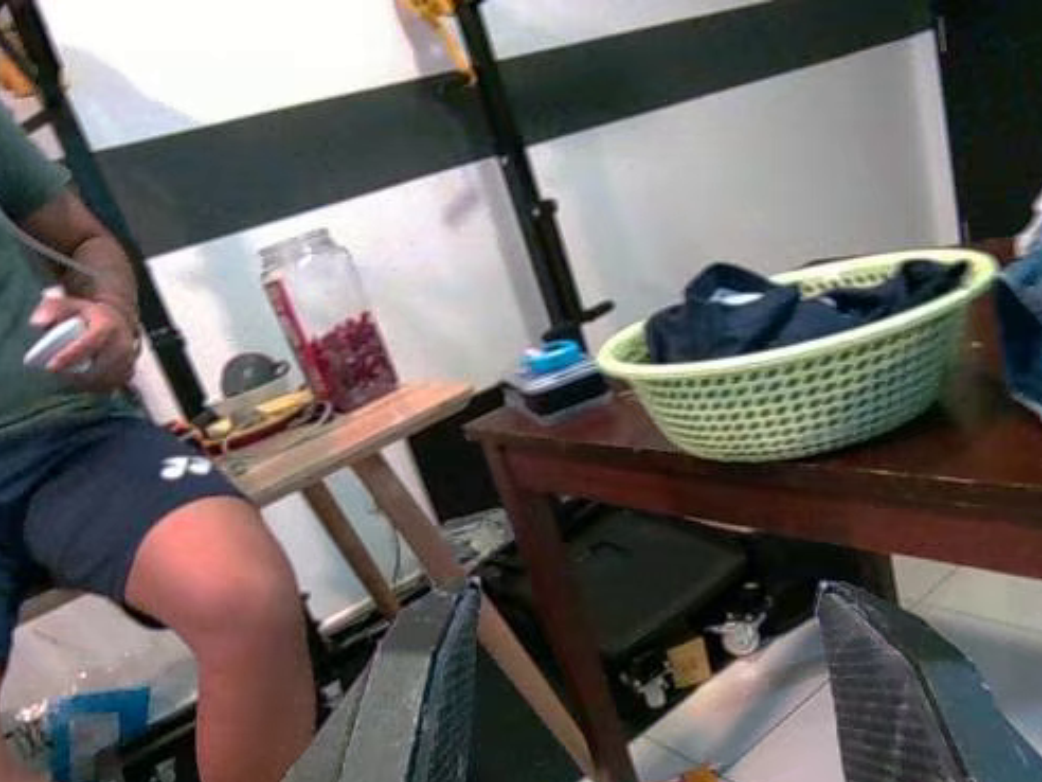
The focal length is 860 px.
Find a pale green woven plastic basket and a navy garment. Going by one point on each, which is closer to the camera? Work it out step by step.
Pale green woven plastic basket: pixel (827, 393), depth ≈ 52.0 cm
Navy garment: pixel (738, 312), depth ≈ 62.0 cm
Compare the depths: 52.0 < 62.0
Closer: pale green woven plastic basket
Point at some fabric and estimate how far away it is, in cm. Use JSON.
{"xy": [54, 503], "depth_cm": 83.3}
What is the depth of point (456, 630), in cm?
9.7
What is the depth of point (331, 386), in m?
1.150
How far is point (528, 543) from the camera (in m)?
1.000
